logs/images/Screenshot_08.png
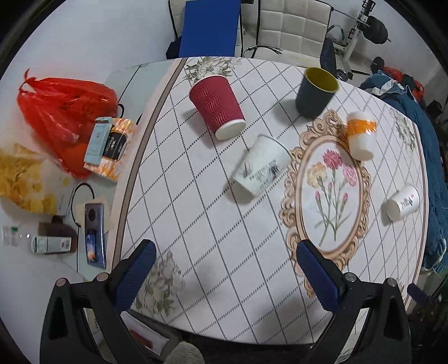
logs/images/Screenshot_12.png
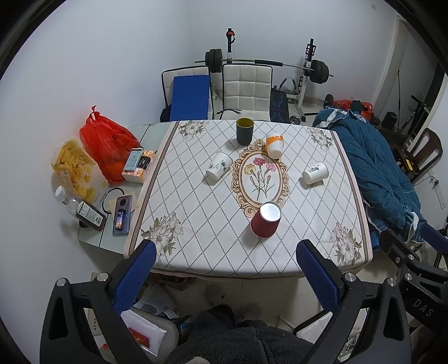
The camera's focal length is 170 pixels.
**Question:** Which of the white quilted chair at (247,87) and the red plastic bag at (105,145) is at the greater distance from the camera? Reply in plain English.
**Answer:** The white quilted chair, I'd say.

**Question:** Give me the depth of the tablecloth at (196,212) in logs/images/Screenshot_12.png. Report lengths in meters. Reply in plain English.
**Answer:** Looks like 0.571 m.

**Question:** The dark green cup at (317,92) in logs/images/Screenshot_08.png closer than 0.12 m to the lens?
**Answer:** No.

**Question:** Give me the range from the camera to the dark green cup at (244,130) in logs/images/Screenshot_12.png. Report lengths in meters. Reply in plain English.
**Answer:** The depth is 0.655 m.

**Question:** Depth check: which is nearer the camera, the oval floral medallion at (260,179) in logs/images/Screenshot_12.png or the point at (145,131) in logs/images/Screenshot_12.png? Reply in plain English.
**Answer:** The closer one is the oval floral medallion at (260,179) in logs/images/Screenshot_12.png.

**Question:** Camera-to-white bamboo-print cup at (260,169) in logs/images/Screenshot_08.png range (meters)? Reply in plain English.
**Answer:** Roughly 0.258 m.

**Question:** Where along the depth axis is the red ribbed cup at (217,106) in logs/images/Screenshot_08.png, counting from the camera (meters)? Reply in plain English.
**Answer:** It's roughly 0.277 m from the lens.

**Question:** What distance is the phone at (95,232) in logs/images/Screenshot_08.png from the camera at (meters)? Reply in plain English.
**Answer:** Somewhere near 0.318 m.

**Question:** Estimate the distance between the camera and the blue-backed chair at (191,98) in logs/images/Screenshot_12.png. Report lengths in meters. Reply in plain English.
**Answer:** I'd estimate 1.187 m.

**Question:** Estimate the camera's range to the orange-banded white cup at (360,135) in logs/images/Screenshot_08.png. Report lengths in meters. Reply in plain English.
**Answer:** About 0.252 m.

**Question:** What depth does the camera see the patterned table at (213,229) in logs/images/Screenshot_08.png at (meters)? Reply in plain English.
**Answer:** 0.307 m or so.

